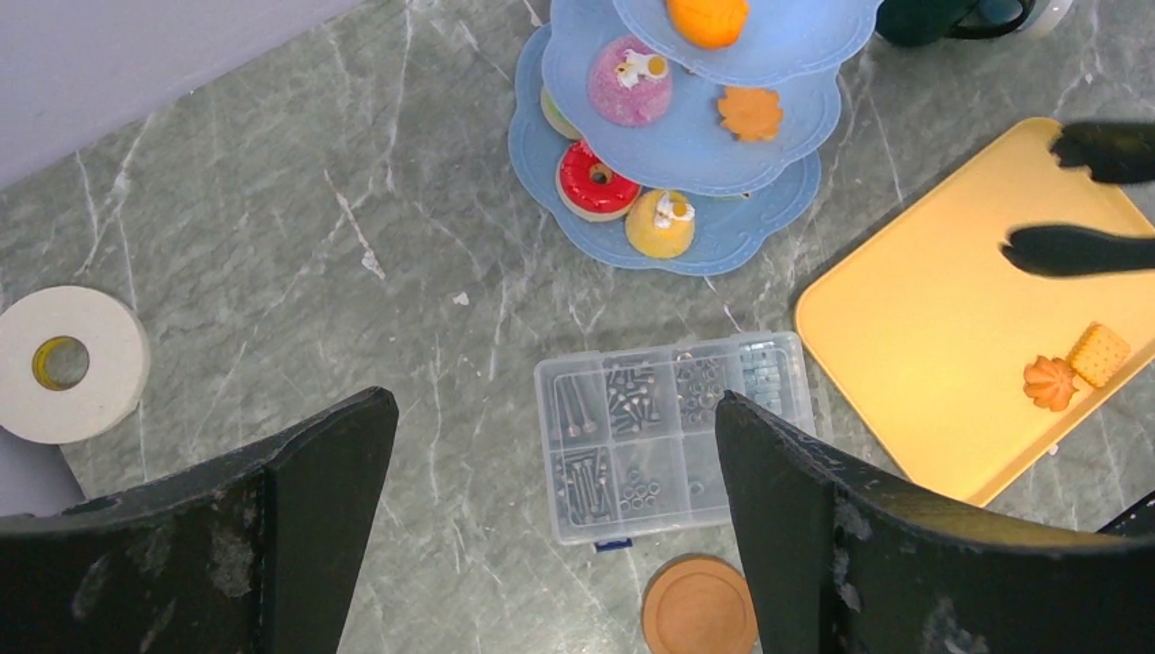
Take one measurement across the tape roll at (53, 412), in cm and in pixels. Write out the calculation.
Physical size ≈ 12.0 cm
Edge pixels: (74, 286), (74, 442)
Size in pixels = 442 - 286 = 156 px
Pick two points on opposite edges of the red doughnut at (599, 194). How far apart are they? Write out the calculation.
Physical size ≈ 6.3 cm
Edge pixels: (561, 162), (624, 212)
Size in pixels = √((624 - 561)² + (212 - 162)²) = 80 px
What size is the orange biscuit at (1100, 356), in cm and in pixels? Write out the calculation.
Physical size ≈ 3.8 cm
Edge pixels: (1081, 340), (1116, 370)
Size in pixels = √((1116 - 1081)² + (370 - 340)²) = 46 px
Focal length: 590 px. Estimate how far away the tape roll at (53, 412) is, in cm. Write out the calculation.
Depth = focal length × physical size / size in pixels = 590 × 12.0 / 156 = 45.4 cm
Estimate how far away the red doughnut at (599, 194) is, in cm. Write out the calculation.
Depth = focal length × physical size / size in pixels = 590 × 6.3 / 80 = 46.5 cm
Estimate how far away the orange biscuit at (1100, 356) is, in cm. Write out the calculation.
Depth = focal length × physical size / size in pixels = 590 × 3.8 / 46 = 48.7 cm
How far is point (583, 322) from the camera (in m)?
0.48
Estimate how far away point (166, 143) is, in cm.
48.1
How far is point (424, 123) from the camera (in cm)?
49.3
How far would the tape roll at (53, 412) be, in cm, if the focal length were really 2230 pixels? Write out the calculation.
Depth = focal length × physical size / size in pixels = 2230 × 12.0 / 156 = 171.5 cm
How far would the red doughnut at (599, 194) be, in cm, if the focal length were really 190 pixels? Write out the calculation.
Depth = focal length × physical size / size in pixels = 190 × 6.3 / 80 = 15.0 cm
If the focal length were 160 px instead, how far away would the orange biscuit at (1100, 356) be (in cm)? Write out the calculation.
Depth = focal length × physical size / size in pixels = 160 × 3.8 / 46 = 13.2 cm
